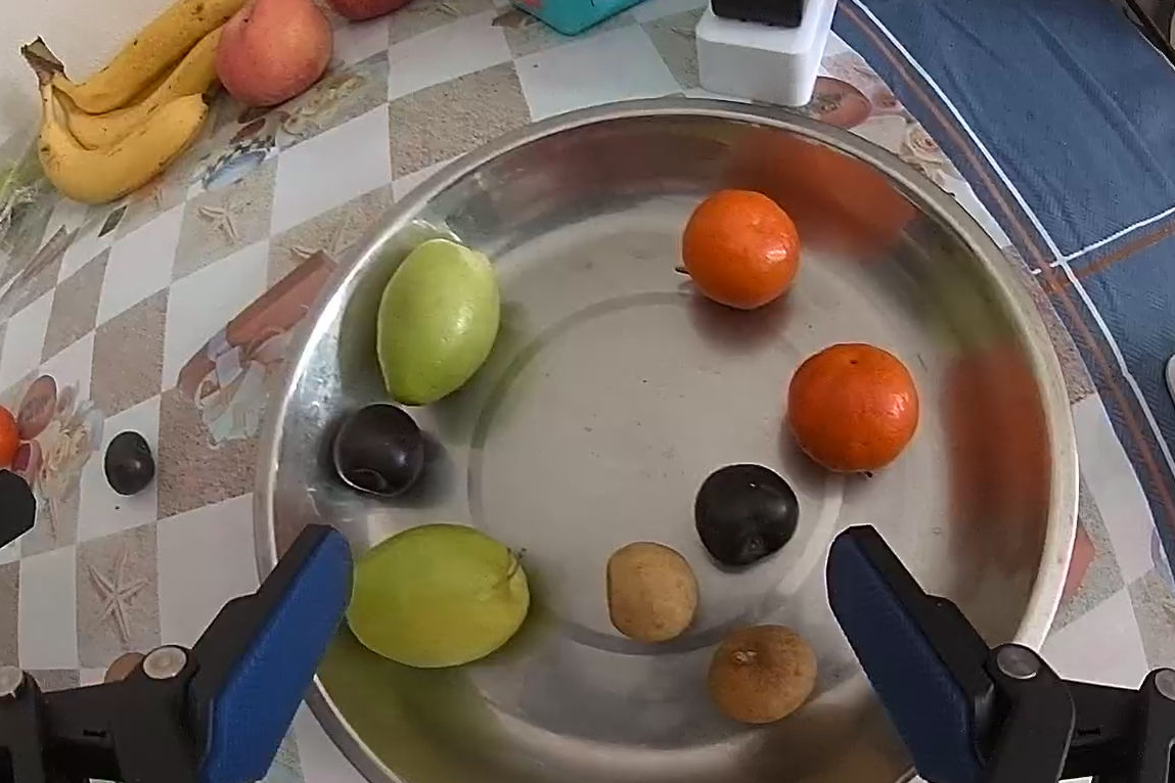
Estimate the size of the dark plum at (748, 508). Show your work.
True span ≈ 2.6 cm
Edges: (698, 535), (790, 488)
Span in pixels = √((790 - 698)² + (535 - 488)²) = 103 px
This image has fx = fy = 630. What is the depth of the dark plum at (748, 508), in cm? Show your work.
Depth = focal length × true span / span in pixels = 630 × 2.6 / 103 = 15.9 cm
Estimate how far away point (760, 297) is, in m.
0.180
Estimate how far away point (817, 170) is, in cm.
18.6
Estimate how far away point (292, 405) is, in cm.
18.2
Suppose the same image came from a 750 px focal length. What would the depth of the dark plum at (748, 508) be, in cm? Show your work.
Depth = focal length × true span / span in pixels = 750 × 2.6 / 103 = 18.9 cm
